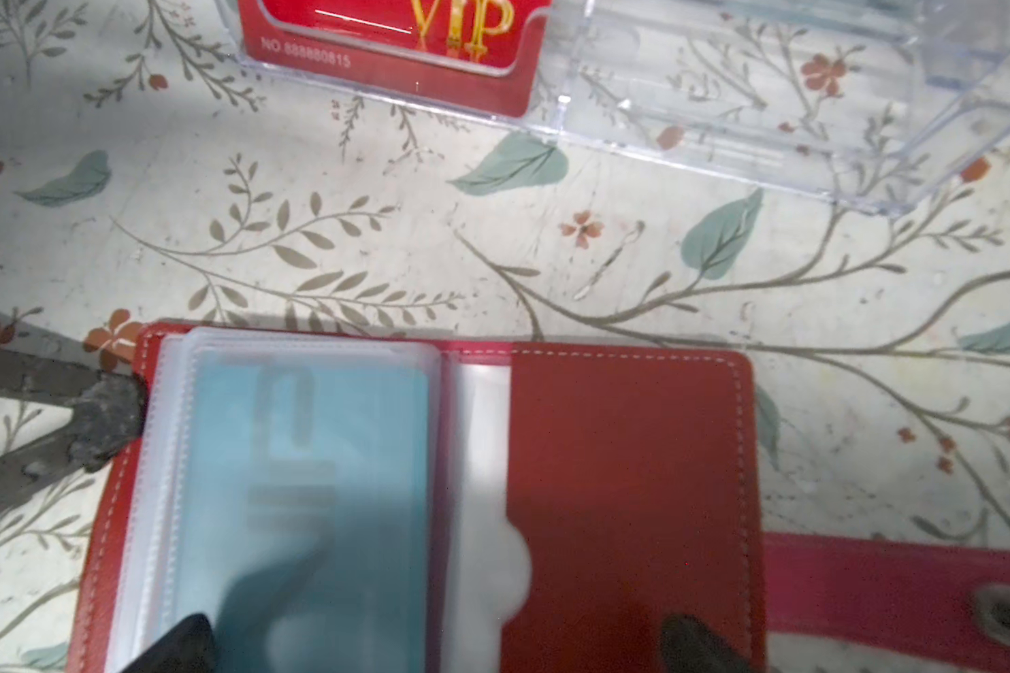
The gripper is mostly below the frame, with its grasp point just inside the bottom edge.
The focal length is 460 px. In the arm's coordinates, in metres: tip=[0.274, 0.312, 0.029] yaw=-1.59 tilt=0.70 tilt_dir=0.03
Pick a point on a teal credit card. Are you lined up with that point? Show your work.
Teal credit card: pixel (307, 493)
Where the gripper would land, going straight down: (438, 630)
Gap right in the image ≈ -0.029 m
Gap up in the image ≈ 0.028 m
Image right, in the arm's axes = (cos(yaw), sin(yaw)) = (cos(-1.59), sin(-1.59)) = (-0.019, -1.000)
Image up, in the arm's axes = (-sin(yaw), cos(yaw)) = (1.000, -0.019)
Move = gap right × image right + gap up × image up = -0.029 × (-0.019, -1.000) + 0.028 × (1.000, -0.019) = (0.029, 0.028) m
New position = tip + move = (0.274, 0.312) + (0.029, 0.028) = (0.303, 0.340) m
Length of the move = √(0.029² + 0.028²) = 0.040 m
Lined up (within 0.02 m)? 0.040 ≥ 0.02, so no
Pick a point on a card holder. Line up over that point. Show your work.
Card holder: pixel (625, 478)
Where the gripper would land, going straight down: (438, 630)
Gap right in the image ≈ 0.044 m
Gap up in the image ≈ 0.032 m
Image right, in the arm's axes = (cos(yaw), sin(yaw)) = (cos(-1.59), sin(-1.59)) = (-0.019, -1.000)
Image up, in the arm's axes = (-sin(yaw), cos(yaw)) = (1.000, -0.019)
Move = gap right × image right + gap up × image up = 0.044 × (-0.019, -1.000) + 0.032 × (1.000, -0.019) = (0.031, -0.045) m
New position = tip + move = (0.274, 0.312) + (0.031, -0.045) = (0.305, 0.267) m
Length of the move = √(0.031² + (-0.045)²) = 0.055 m
Lined up to begin with (within 0.02 m)? 0.055 ≥ 0.02, so no
